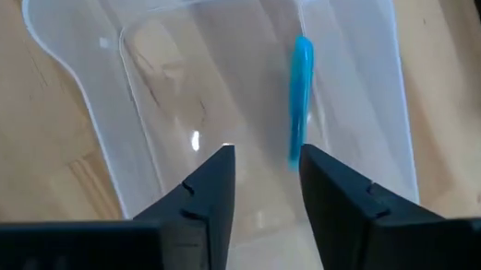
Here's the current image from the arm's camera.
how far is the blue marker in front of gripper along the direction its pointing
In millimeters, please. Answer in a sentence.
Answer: The remaining forward travel before the fingers are even with the blue marker is 87 mm.
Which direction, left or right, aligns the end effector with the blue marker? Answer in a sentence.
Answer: To line up with the blue marker, the gripper must shift right.
